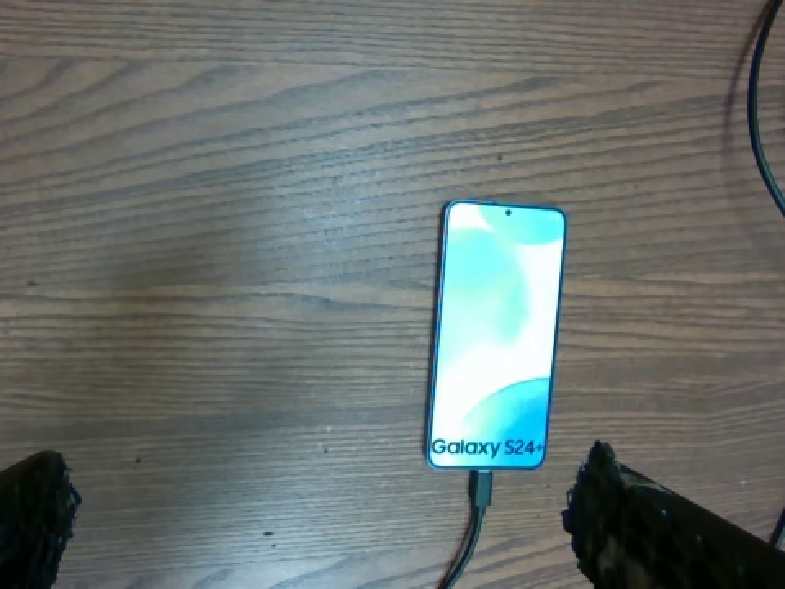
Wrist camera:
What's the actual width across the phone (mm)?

about 74 millimeters

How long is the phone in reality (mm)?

about 156 millimeters

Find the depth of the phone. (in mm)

about 307 millimeters

